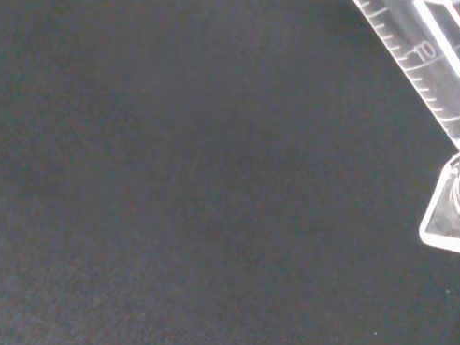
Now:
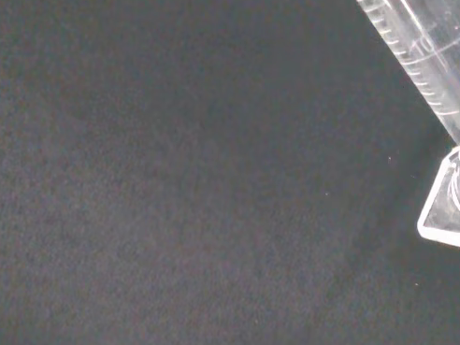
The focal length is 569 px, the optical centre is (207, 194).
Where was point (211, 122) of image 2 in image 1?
[237, 243]
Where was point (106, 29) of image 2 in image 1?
[127, 144]
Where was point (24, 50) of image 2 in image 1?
[44, 164]
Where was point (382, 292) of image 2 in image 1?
out of view
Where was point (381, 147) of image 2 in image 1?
[438, 277]
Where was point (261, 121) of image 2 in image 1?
[293, 242]
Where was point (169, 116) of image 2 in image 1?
[190, 235]
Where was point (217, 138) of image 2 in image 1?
[243, 261]
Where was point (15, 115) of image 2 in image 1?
[26, 231]
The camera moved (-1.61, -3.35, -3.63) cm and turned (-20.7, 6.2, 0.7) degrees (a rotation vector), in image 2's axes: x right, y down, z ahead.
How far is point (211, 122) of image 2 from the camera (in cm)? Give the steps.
In image 1: (237, 243)
Lens distortion: small
Corrected for the turn = (237, 243) rotated by (20.7, -6.2, -0.7) degrees = (174, 33)
Shift in y = 33 - 122 = -89 px
Pixels from centre = 33 - 194 = -161 px
Depth = (focal length · move down - pixels from centre · move ahead) / shift = (569 · (-3.35) - (-161) · (-3.63)) / (-89) = (-1906.15 - 584.43) / (-89) = -2490.58 / (-89) = 28.0 cm
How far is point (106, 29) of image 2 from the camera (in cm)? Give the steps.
In image 1: (127, 144)
Lens distortion: small
Corrected for the turn = (127, 144) rotated by (20.7, -6.2, -0.7) degrees = (48, -83)
Shift in y = -83 - 29 = -112 px
Pixels from centre = -83 - 194 = -277 px
Depth = (focal length · move down - pixels from centre · move ahead) / shift = (569 · (-3.35) - (-277) · (-3.63)) / (-112) = (-1906.15 - 1005.51) / (-112) = -2911.66 / (-112) = 26.0 cm
